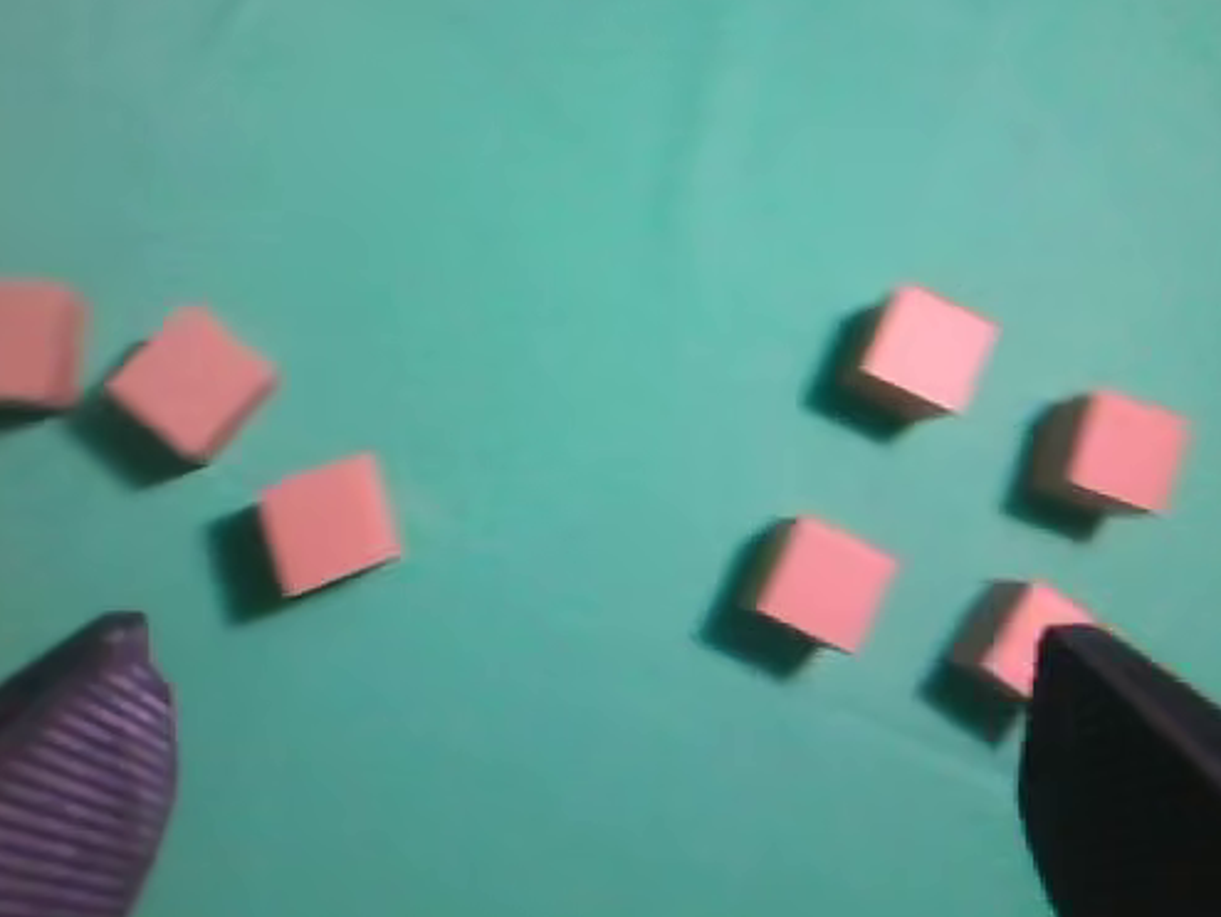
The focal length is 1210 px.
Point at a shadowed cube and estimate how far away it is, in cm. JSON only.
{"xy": [930, 347], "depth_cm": 35.4}
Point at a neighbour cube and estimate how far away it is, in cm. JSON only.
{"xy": [826, 582], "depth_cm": 33.7}
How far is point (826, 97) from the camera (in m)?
0.399
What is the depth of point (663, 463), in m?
0.368
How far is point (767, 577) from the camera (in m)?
0.343
